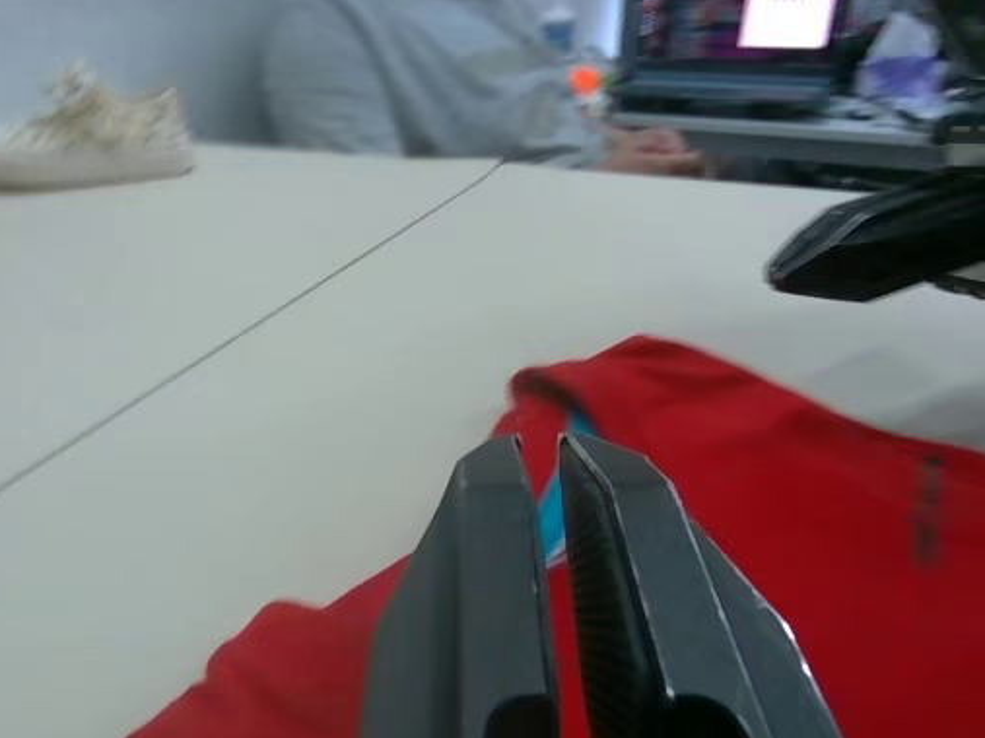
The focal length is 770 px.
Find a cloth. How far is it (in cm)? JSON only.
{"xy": [399, 57], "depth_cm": 83.1}
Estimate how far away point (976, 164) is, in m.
0.248
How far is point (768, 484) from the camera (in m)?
0.229
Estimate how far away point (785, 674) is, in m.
0.061
